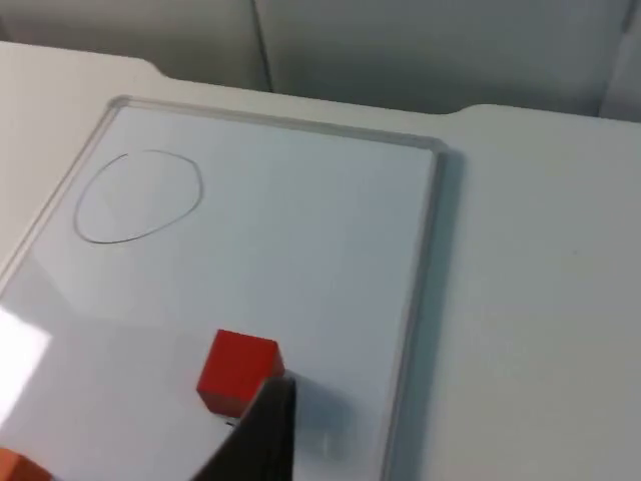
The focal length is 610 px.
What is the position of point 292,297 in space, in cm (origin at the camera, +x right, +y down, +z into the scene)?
(-2.4, 3.5, 54.5)

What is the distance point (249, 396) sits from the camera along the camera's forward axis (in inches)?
17.26

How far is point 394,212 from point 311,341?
159 millimetres

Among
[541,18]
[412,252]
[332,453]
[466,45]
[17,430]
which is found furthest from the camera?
[466,45]

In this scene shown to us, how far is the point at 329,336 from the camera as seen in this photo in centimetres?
51.9

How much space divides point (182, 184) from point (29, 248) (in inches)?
6.31

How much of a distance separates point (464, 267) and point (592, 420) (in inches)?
6.47

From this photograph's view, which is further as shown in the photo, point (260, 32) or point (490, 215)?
point (260, 32)

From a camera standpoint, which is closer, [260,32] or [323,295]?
[323,295]

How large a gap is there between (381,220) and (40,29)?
0.599 metres

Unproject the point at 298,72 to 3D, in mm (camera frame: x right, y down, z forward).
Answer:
(-26, -235, 774)

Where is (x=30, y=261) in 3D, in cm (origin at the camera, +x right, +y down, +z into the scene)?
(-27.9, 0.3, 59.5)

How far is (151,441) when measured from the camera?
0.479 meters

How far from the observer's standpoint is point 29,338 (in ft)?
1.782

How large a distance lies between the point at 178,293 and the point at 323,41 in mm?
360

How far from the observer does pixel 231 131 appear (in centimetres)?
68.1

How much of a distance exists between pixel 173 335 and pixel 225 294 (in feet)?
0.190

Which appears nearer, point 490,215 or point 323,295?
point 323,295

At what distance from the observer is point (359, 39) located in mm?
711

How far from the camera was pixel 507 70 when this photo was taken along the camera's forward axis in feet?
2.271

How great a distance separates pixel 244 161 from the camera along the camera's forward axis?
65.0cm

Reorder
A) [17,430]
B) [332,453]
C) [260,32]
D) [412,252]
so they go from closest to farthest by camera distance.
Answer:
[332,453] < [17,430] < [412,252] < [260,32]

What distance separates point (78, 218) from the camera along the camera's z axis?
0.621 meters
